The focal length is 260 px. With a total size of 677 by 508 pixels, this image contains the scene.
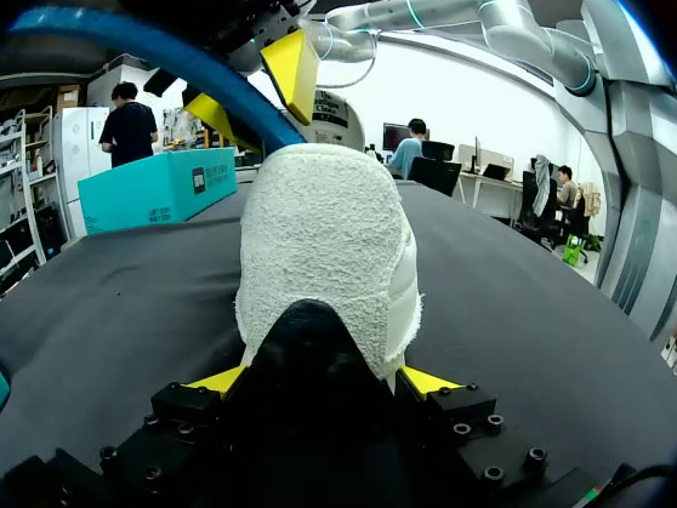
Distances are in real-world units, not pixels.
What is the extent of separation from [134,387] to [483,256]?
1.248 feet

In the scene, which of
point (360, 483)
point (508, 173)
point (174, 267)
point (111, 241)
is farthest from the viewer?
point (508, 173)

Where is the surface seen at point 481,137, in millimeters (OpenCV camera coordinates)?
(2001, -1660, 2929)

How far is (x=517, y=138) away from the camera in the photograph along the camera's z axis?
9.510 ft

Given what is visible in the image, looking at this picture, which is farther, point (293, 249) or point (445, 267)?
point (445, 267)

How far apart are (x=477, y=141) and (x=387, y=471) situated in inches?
140.16

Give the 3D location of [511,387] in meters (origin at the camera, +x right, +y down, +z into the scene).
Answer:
(0.108, 0.078, 0.114)

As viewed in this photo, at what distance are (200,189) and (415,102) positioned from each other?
318.1cm

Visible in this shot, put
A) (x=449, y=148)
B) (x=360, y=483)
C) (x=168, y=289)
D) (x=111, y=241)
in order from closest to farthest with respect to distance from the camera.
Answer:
(x=360, y=483) < (x=168, y=289) < (x=111, y=241) < (x=449, y=148)

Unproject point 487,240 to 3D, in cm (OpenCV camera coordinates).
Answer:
(23.8, -2.5, 36.2)

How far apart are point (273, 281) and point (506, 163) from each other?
405.6cm

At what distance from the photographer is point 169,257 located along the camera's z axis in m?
0.272

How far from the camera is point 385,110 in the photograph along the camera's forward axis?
280.7cm

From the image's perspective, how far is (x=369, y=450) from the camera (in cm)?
8.5

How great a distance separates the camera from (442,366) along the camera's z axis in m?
0.136

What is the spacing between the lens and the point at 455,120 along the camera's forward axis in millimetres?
2853

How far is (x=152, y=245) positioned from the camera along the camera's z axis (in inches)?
12.24

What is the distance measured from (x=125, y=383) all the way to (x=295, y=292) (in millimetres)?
134

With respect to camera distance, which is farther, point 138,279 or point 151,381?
point 138,279

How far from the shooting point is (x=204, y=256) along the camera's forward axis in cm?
27.6

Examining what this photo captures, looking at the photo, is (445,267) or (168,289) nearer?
(168,289)

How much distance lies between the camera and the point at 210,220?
1.376ft

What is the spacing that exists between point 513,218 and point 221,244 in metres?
4.326
